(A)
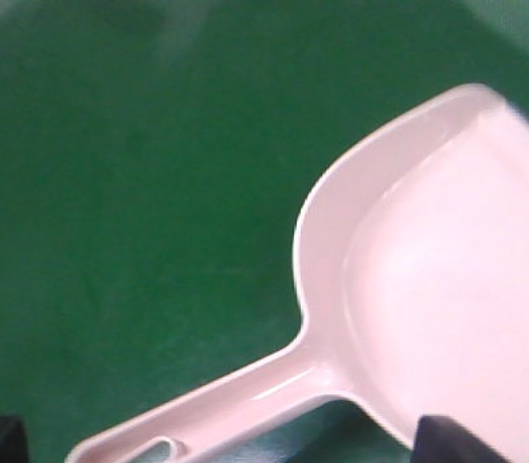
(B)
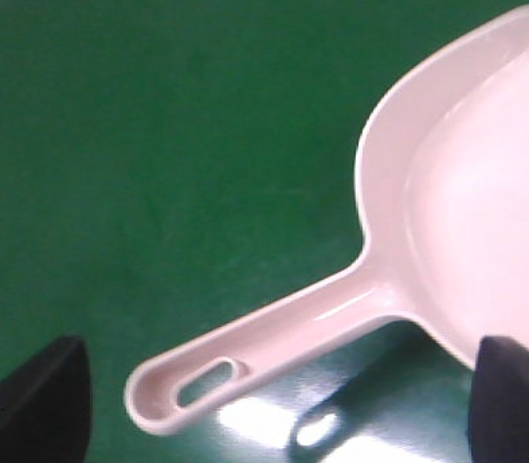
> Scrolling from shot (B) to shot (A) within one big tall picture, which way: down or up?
up
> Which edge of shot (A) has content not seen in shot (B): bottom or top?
top
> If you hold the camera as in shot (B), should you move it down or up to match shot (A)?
up
